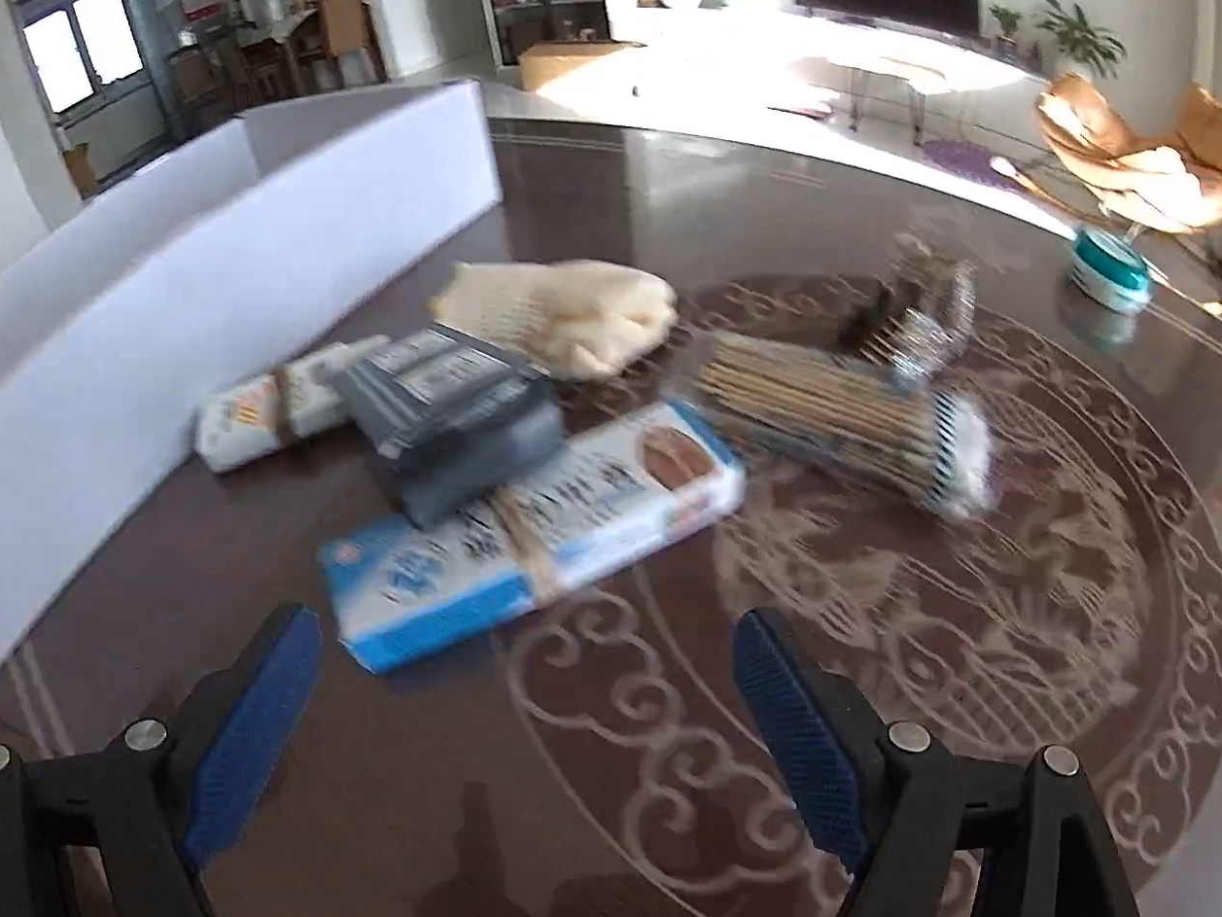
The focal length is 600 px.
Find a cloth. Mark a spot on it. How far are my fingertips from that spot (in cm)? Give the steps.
Where the fingertips would meet: at (526, 616), depth ≈ 12.9 cm
Cloth: at (584, 319), depth ≈ 25.1 cm
Ahead = object depth − fingertip depth = 25.1 − 12.9 = 12.2 cm
Right of the fingertips ≈ 2.6 cm
Down from the fingertips ≈ -9.3 cm
Distance = √(ahead² + right² + down²) = √(12.2² + 2.6² + (-9.3)²) = 15.6 cm
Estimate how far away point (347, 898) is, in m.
0.134
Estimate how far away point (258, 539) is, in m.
0.237
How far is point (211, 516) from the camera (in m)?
0.251
